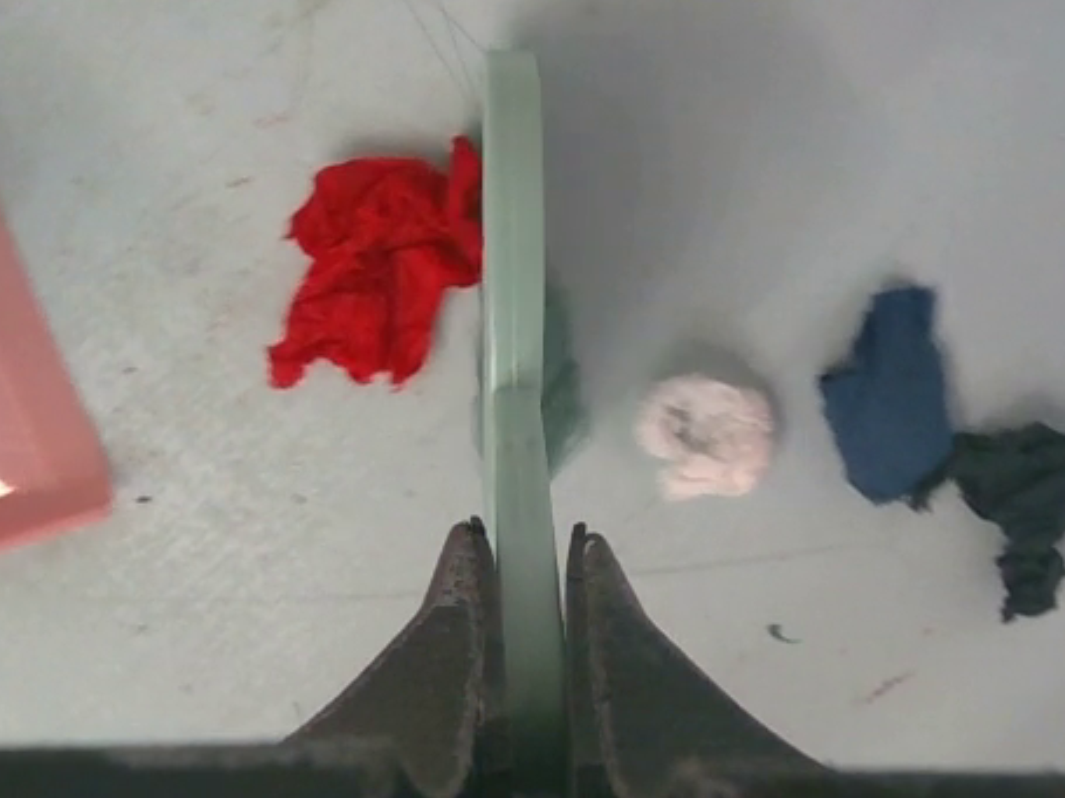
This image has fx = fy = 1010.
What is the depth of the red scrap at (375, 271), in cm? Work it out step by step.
Actual size: about 5.8 cm
Opposite edges: (375, 160), (375, 375)
Apparent size = 375 - 160 = 215 px
Depth = focal length * actual size / apparent size = 1010 * 5.8 / 215 = 27.2 cm
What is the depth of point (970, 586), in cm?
33.6
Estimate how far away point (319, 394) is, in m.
0.29
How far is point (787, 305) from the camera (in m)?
0.29
